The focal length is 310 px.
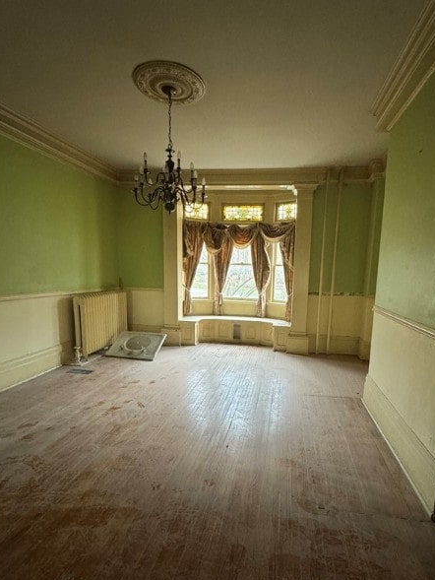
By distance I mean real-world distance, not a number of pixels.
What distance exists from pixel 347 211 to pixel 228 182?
203cm

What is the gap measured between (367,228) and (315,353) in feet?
7.34

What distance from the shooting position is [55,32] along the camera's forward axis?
237cm

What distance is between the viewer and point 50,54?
8.59ft

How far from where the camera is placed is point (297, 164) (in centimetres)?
494

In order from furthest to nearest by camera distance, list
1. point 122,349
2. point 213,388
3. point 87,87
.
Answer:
point 122,349
point 213,388
point 87,87

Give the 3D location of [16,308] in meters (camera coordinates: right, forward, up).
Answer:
(-2.35, 3.90, -0.25)

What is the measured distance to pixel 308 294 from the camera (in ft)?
17.5

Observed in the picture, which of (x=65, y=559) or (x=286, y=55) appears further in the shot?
(x=286, y=55)

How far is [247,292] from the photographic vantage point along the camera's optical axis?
6.41m

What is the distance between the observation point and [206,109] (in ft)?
10.8

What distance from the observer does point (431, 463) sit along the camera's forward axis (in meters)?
1.76

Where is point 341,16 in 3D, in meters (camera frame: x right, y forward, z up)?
(0.77, 2.03, 1.67)

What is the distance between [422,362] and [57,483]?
2570 mm

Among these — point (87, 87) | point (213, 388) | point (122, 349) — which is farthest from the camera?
point (122, 349)

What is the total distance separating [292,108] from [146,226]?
3.45 m

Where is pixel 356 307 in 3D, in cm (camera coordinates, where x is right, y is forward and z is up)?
(237, 514, -32)

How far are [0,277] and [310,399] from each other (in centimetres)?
370

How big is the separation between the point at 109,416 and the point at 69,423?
0.34 m

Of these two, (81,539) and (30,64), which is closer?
(81,539)

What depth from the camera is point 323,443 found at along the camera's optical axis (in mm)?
2468

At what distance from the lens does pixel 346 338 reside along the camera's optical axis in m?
5.20

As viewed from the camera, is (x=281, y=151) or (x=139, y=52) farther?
(x=281, y=151)
